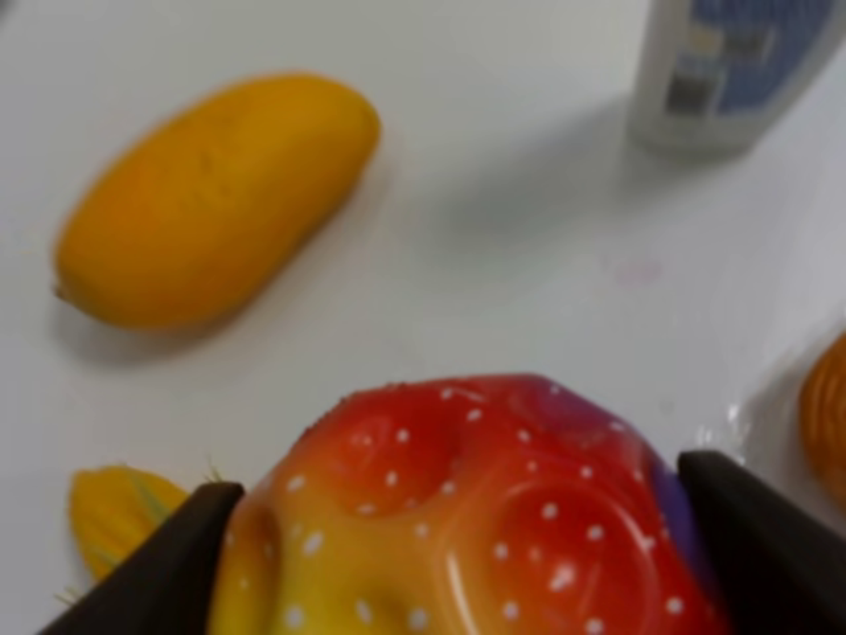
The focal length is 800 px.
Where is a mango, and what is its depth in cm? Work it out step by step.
Position in the image: (212, 199)
Edges: (96, 316), (332, 80)
Size in pixels = sqrt((332 - 96)^2 + (316 - 80)^2) = 334 px
Physical size ≈ 10.8 cm
Depth = focal length * physical size / size in pixels = 800 * 10.8 / 334 = 25.9 cm
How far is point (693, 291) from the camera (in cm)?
26.7
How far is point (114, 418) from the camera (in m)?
0.28
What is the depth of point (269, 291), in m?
0.29
